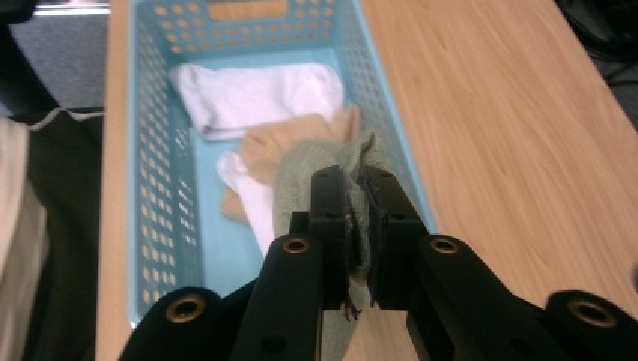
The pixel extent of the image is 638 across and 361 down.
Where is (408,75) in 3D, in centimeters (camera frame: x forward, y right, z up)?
(39.6, 10.9, 12.6)

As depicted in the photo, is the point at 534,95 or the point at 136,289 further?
the point at 534,95

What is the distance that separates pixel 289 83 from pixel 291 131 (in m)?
0.073

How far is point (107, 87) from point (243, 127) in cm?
15.6

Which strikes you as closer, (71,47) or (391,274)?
(391,274)

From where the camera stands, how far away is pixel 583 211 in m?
0.352

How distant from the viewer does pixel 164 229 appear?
0.874 ft

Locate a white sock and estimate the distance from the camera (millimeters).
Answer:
(255, 94), 346 millimeters

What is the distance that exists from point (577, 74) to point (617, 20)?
1.285 meters

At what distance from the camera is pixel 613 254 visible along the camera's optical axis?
0.336m

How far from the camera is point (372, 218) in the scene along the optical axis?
0.089m

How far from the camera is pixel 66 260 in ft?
0.965

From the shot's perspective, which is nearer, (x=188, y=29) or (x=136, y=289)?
(x=136, y=289)

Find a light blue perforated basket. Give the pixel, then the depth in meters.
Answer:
(160,155), 0.286 meters

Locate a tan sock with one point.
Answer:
[291, 143]

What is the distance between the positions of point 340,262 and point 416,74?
1.213 ft

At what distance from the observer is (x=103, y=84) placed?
3.339 ft

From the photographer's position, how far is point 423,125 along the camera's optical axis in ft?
1.215

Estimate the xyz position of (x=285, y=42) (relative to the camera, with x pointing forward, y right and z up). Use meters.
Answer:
(0.375, -0.038, 0.158)

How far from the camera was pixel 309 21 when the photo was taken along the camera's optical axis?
1.181 feet
